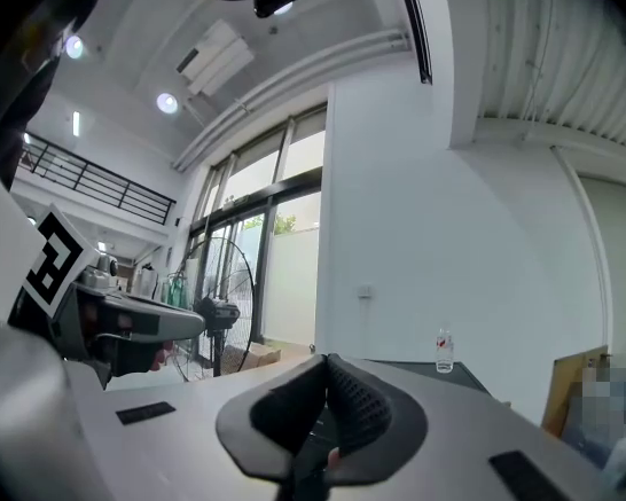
<question>Depth estimate for point (218, 329), please.</question>
<answer>Estimated at 0.83 m.</answer>
<question>the spot at (445, 352) or point (249, 167) nearer to camera</question>
<answer>It's the spot at (445, 352).</answer>
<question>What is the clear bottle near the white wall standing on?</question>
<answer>A dark flat surface</answer>
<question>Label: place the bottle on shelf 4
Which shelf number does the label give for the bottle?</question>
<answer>The label says the bottle goes on shelf 4.</answer>
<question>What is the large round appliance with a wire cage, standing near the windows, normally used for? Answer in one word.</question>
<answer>Cooling</answer>
<question>how far away is point (267, 350) from the camera in this shot</question>
<answer>It's about 1.46 m away.</answer>
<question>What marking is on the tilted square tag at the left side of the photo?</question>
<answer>A black-and-white square code pattern</answer>
